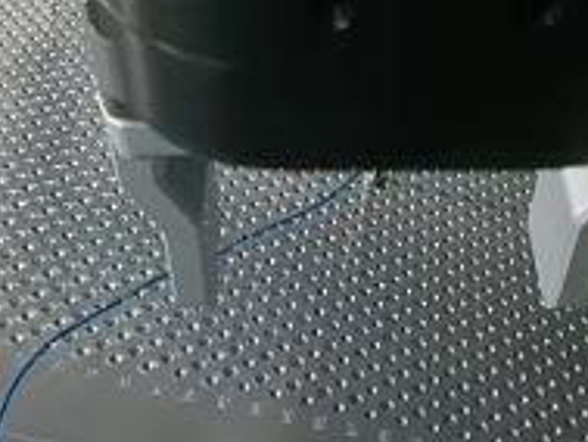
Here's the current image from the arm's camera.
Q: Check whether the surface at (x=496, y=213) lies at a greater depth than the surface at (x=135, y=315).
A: Yes
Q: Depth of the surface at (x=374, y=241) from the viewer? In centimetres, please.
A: 70.7
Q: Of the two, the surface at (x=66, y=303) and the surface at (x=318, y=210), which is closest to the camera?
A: surface at (x=66, y=303)
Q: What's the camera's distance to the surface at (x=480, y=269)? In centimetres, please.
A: 70.5
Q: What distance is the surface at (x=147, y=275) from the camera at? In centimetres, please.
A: 63.2
